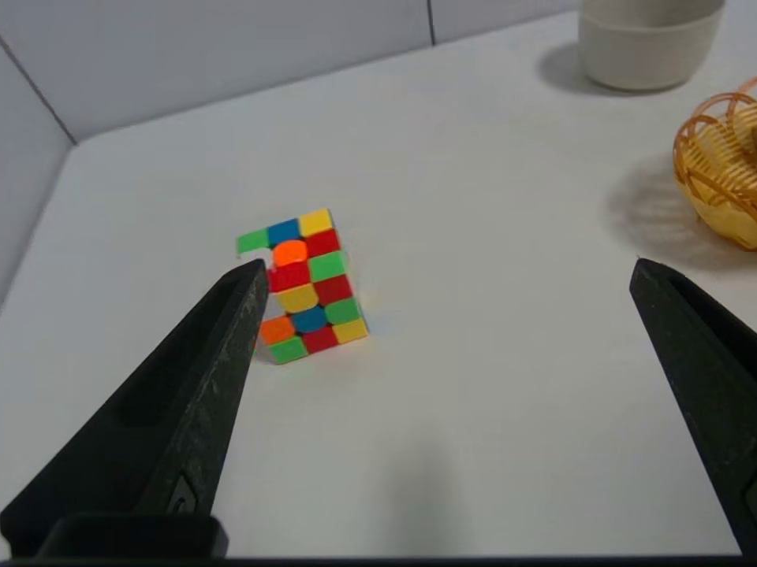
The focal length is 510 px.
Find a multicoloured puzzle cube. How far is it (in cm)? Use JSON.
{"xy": [315, 321], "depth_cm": 27.6}
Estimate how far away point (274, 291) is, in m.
0.255
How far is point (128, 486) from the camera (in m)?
0.065
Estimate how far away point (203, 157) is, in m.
0.472
